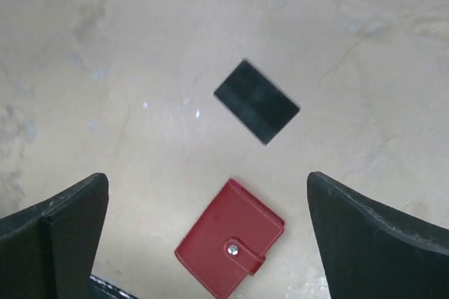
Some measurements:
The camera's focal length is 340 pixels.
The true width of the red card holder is 4 inches.
